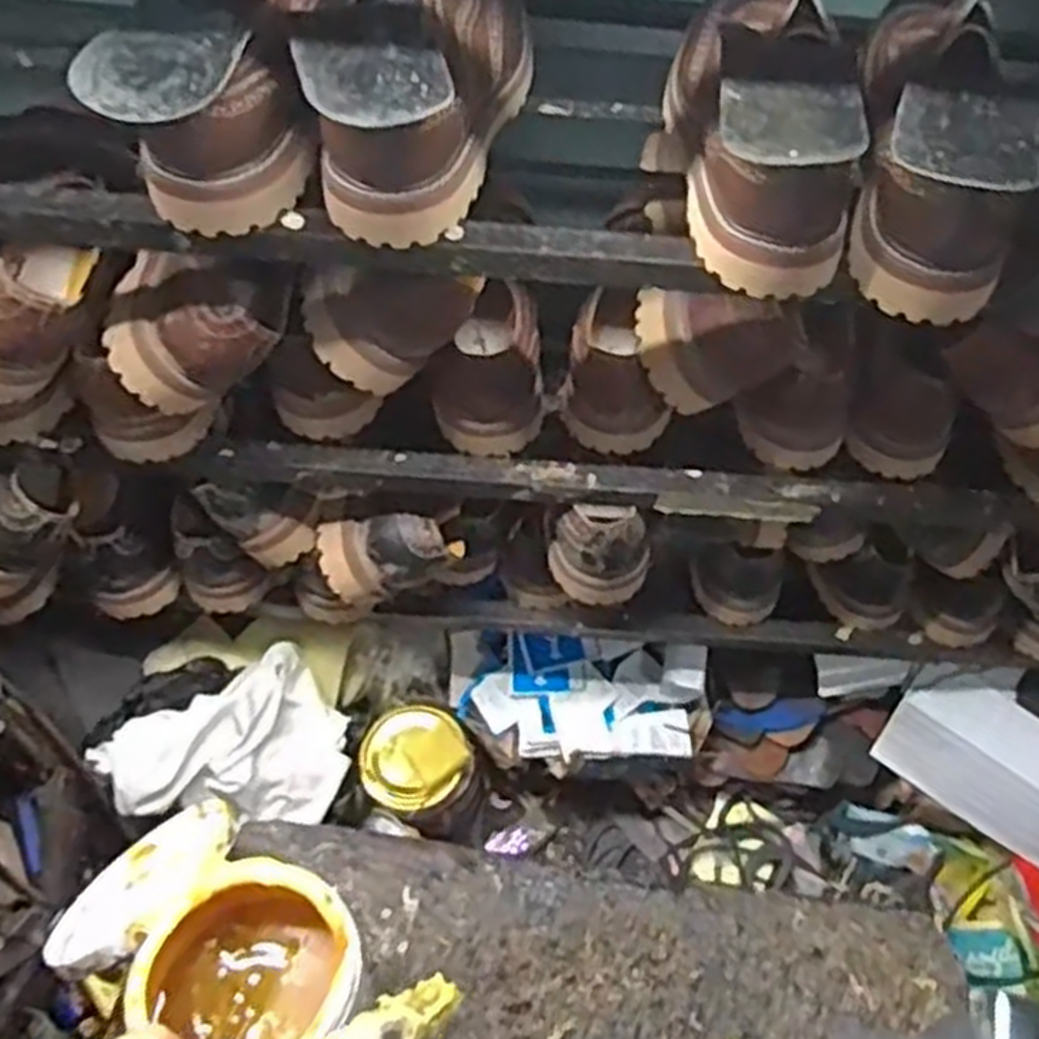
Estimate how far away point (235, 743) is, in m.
0.88
